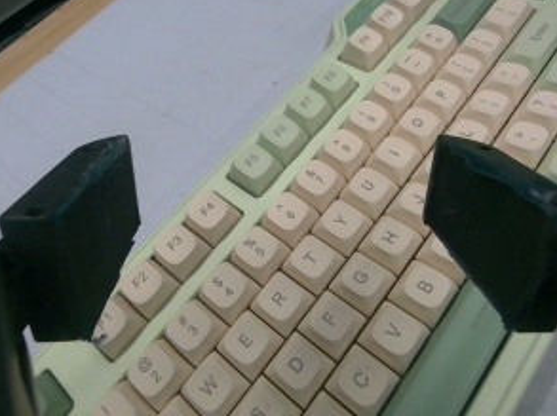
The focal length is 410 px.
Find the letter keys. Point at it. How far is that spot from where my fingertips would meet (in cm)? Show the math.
Where the fingertips would meet: at (279, 170), depth ≈ 10.8 cm
Letter keys: at (314, 261), depth ≈ 15.3 cm
Ahead = object depth − fingertip depth = 15.3 − 10.8 = 4.5 cm
Right of the fingertips ≈ 1.5 cm
Down from the fingertips ≈ 3.2 cm
Total distance = √(ahead² + right² + down²) = √(4.5² + 1.5² + 3.2²) = 5.7 cm
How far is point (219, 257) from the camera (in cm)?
16.4
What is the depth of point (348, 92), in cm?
19.4
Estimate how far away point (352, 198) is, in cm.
16.4
